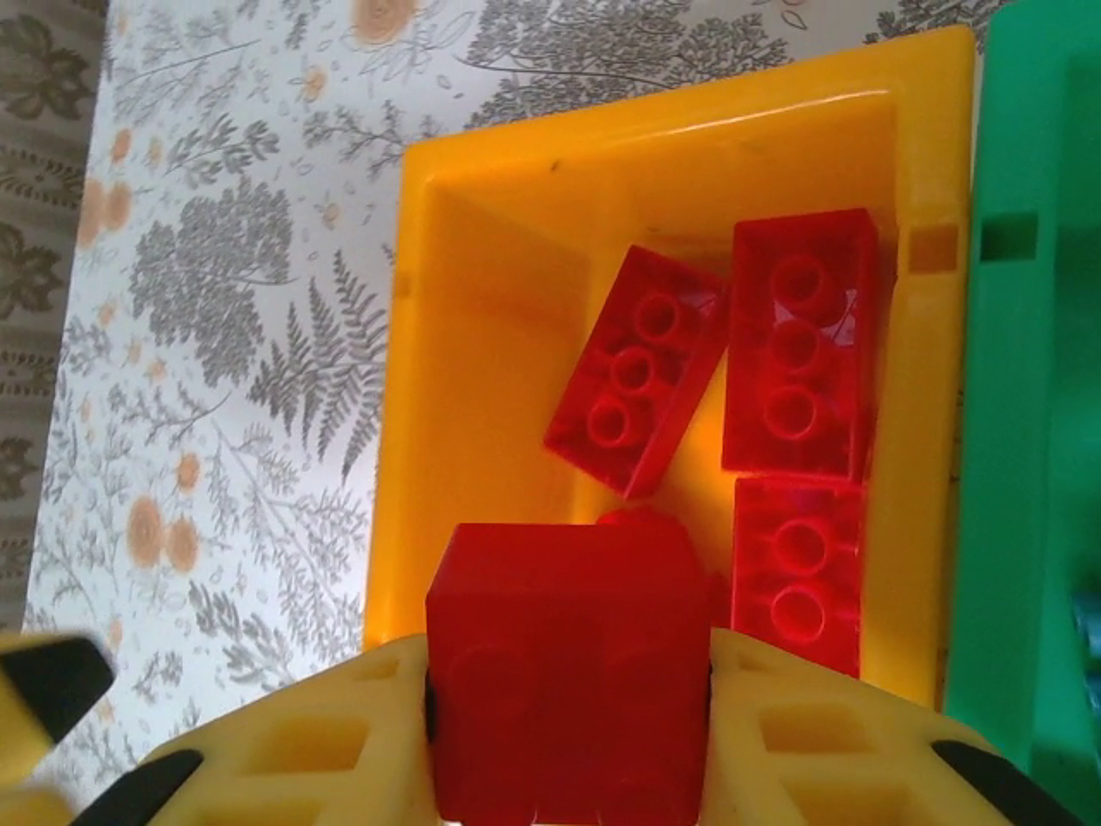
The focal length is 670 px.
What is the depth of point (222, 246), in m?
0.348
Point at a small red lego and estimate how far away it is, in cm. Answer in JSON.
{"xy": [800, 396], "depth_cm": 16.2}
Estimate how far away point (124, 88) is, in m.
0.419
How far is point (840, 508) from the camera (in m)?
0.156
